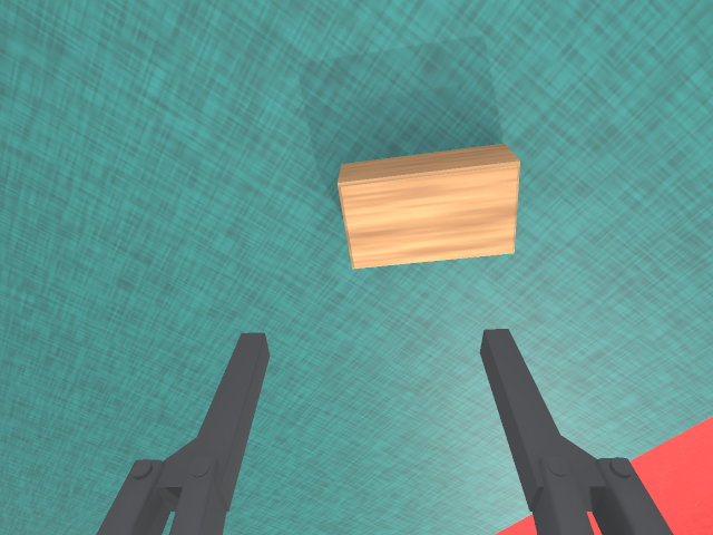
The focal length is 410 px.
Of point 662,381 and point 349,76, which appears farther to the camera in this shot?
point 662,381

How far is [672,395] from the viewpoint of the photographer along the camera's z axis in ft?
0.92

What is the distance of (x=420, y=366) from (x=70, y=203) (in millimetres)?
228

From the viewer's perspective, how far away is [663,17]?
0.548 feet

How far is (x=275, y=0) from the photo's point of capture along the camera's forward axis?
170 mm

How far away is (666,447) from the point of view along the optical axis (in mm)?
1341

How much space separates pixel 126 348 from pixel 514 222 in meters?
0.26

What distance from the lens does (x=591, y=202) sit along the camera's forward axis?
210 millimetres

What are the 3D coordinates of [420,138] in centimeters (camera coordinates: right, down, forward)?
(3.1, -6.1, 19.7)

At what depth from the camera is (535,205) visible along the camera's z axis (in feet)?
0.70

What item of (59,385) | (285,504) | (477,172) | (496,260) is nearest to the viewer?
(477,172)

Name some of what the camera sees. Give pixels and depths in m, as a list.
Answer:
- block (430, 206): 0.185 m

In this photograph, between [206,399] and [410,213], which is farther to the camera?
[206,399]

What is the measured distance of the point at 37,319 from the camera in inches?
10.66

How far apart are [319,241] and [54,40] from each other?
14.9cm

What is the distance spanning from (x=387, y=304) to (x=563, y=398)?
0.481 feet

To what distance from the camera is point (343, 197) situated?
0.18 meters

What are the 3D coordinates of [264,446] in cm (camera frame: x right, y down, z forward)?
(-7.4, 14.4, 33.3)
